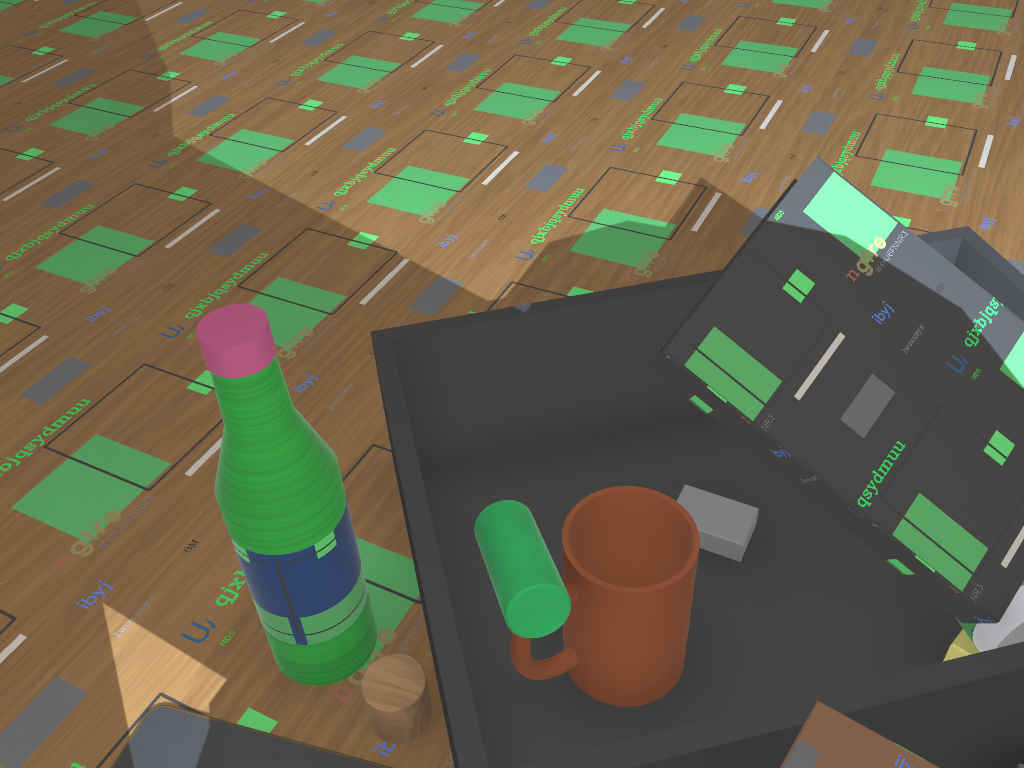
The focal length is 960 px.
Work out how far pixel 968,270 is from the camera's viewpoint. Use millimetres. 628 millimetres
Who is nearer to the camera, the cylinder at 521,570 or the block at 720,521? The cylinder
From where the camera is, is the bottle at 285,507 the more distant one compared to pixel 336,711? Nope
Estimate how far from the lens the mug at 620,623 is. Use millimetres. 465 millimetres
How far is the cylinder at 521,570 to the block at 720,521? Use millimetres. 192 millimetres
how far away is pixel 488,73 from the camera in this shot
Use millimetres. 1144 millimetres
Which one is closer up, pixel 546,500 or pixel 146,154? Pixel 546,500
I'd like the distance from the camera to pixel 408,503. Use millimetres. 474 millimetres
